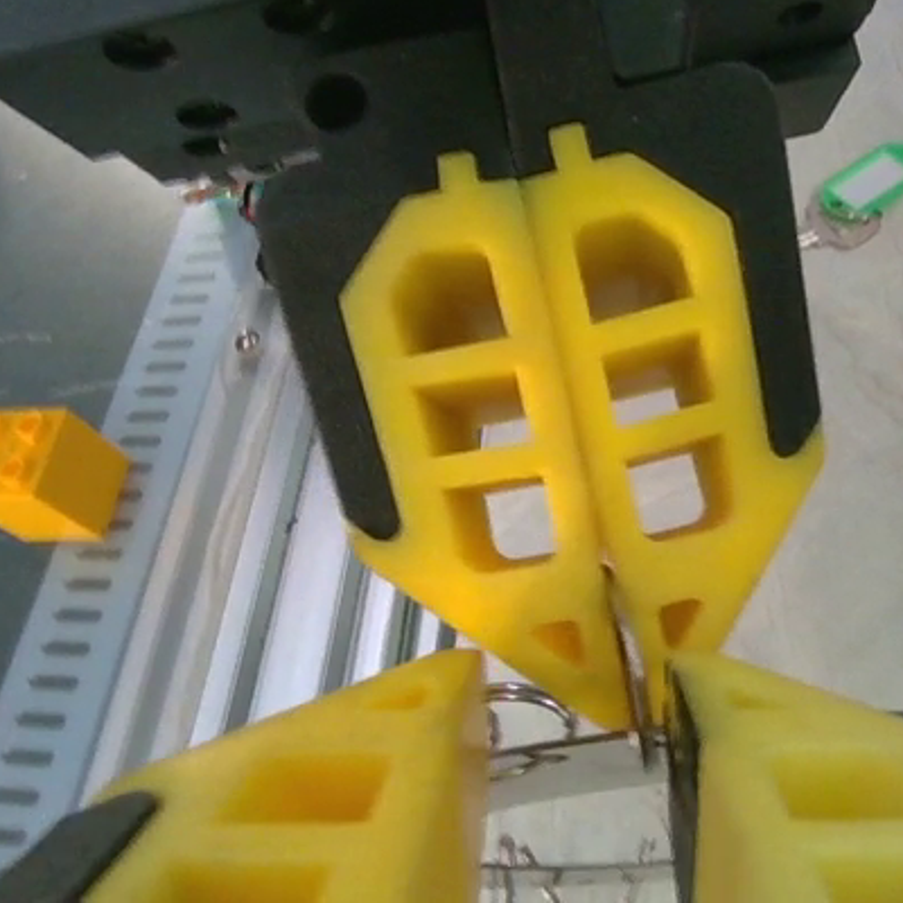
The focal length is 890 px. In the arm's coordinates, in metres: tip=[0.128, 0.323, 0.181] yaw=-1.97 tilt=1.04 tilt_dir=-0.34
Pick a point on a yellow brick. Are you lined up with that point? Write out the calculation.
Yellow brick: pixel (37, 475)
Spot straight below the gripper: (575, 700)
Offset right in the picture ≈ -0.186 m
Offset up in the picture ≈ 0.103 m
Picture right, in the arm's axes = (cos(yaw), sin(yaw)) = (cos(-1.97), sin(-1.97)) = (-0.389, -0.921)
Picture up, in the arm's axes = (-sin(yaw), cos(yaw)) = (0.921, -0.389)
Move = offset right · picture right + offset up · picture up = -0.186 · (-0.389, -0.921) + 0.103 · (0.921, -0.389) = (0.167, 0.131) m
Goal = tip + move = (0.128, 0.323) + (0.167, 0.131) = (0.295, 0.454) m
Distance to move = √(0.167² + 0.131²) = 0.212 m
Lined up (within 0.02 m)? 0.212 ≥ 0.02, so no
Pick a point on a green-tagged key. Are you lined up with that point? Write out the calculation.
Green-tagged key: pixel (895, 170)
Spot straight below the gripper: (575, 700)
Offset right in the picture ≈ 0.109 m
Offset up in the picture ≈ 0.227 m
Picture right, in the arm's axes = (cos(yaw), sin(yaw)) = (cos(-1.97), sin(-1.97)) = (-0.389, -0.921)
Picture up, in the arm's axes = (-sin(yaw), cos(yaw)) = (0.921, -0.389)
Move = offset right · picture right + offset up · picture up = 0.109 · (-0.389, -0.921) + 0.227 · (0.921, -0.389) = (0.167, -0.189) m
Goal = tip + move = (0.128, 0.323) + (0.167, -0.189) = (0.295, 0.134) m
Distance to move = √(0.167² + (-0.189)²) = 0.252 m
Lined up (within 0.02 m)? 0.252 ≥ 0.02, so no
